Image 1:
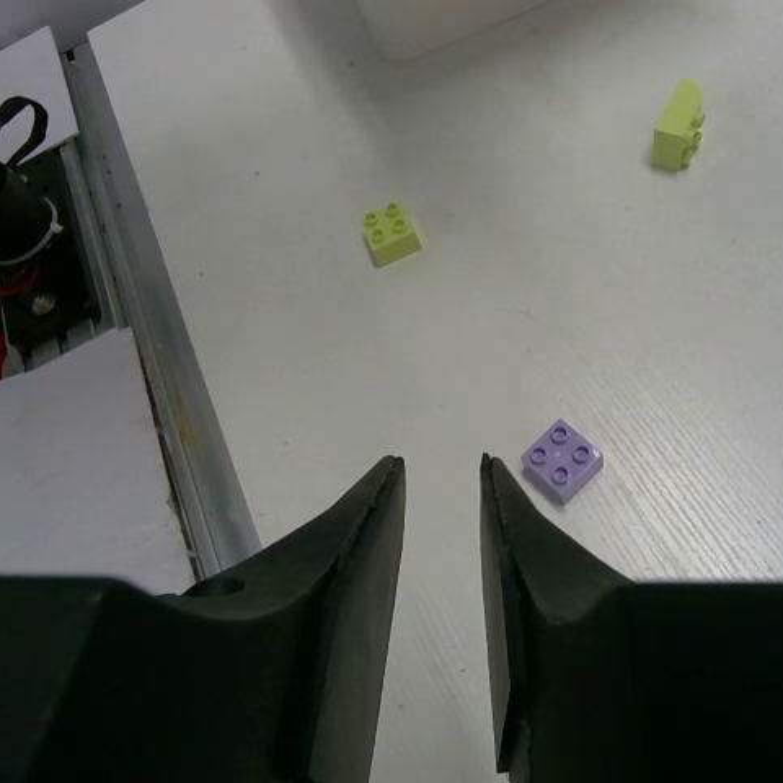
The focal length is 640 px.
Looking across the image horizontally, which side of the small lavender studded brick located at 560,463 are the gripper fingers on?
left
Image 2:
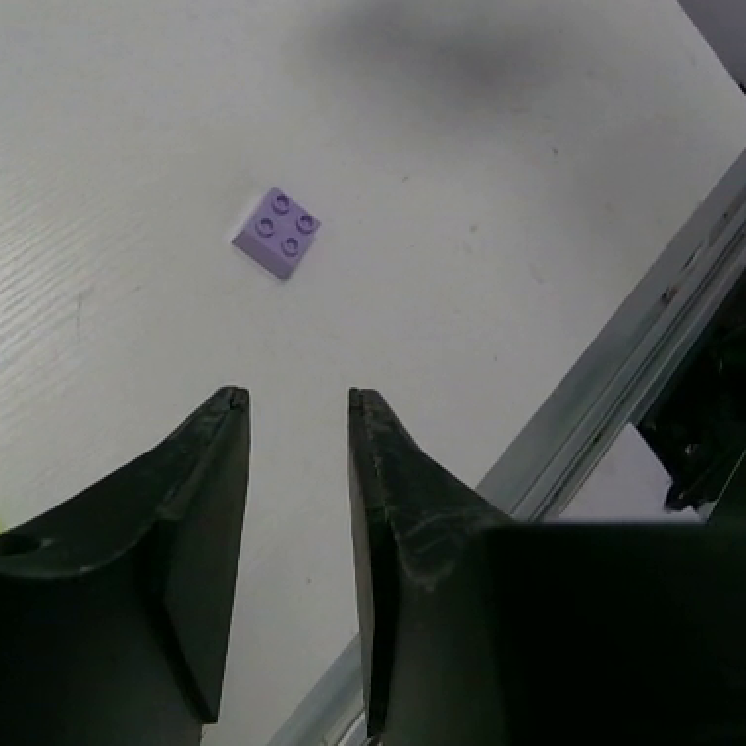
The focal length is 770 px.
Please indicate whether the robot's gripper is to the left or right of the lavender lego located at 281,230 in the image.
right
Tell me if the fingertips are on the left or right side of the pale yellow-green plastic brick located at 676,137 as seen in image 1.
left
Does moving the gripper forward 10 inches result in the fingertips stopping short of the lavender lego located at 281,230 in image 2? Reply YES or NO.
NO
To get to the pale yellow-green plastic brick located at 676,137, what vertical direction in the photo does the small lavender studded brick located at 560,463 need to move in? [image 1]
up
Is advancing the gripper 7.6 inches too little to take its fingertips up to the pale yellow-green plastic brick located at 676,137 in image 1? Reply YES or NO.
YES
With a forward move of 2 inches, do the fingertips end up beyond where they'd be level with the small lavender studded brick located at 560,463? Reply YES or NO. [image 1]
NO
